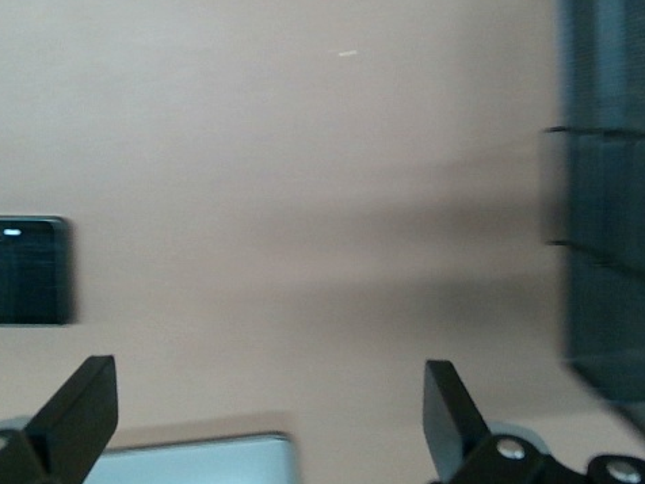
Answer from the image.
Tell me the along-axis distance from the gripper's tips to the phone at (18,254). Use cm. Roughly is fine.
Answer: The axial distance from the jaws to the phone at (18,254) is 23 centimetres.
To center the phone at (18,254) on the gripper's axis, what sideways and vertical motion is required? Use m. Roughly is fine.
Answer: To center the phone at (18,254) on the tool axis, the gripper moves 0.21 metres to the left and 0.02 metres down.
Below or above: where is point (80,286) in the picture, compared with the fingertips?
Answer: In the picture, point (80,286) is above the fingertips.
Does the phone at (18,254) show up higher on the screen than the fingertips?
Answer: Yes.
